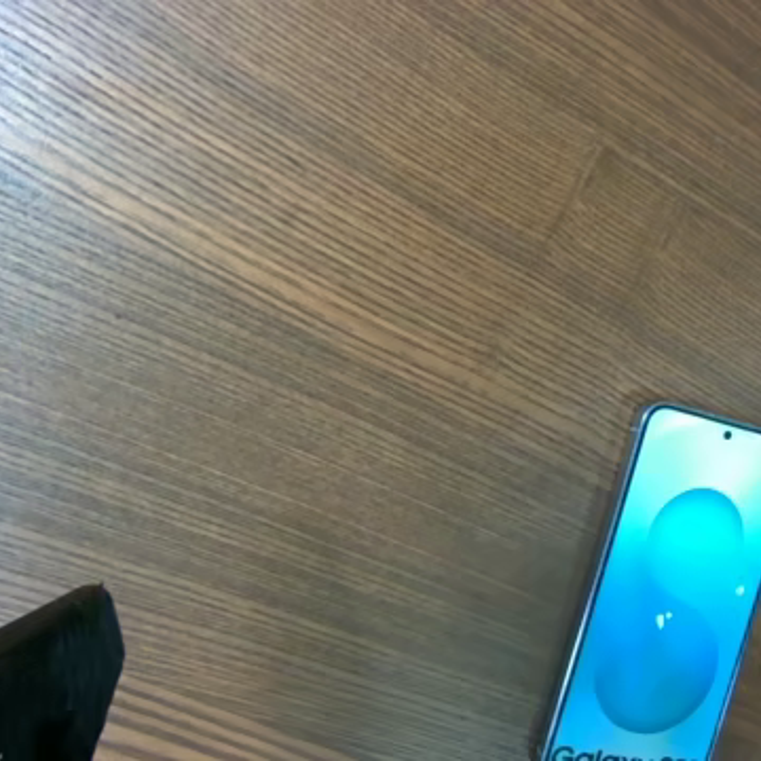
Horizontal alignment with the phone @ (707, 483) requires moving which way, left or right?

Right

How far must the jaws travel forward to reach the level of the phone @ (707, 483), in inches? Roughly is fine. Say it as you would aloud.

Five inches

